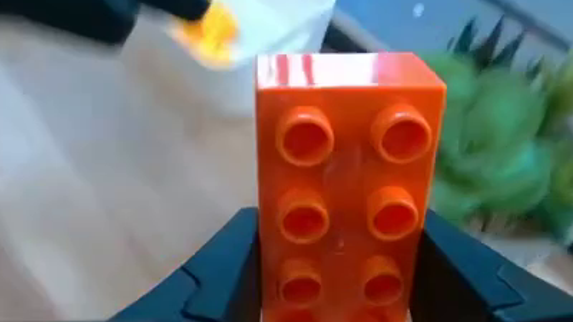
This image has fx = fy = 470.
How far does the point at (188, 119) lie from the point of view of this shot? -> I'd estimate 41.3 cm.
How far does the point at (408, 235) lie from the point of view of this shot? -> I'd estimate 8.8 cm.
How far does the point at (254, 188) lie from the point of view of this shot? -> I'd estimate 38.4 cm.
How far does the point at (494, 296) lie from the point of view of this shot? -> I'd estimate 6.5 cm.
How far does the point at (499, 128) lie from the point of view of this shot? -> I'd estimate 22.7 cm.
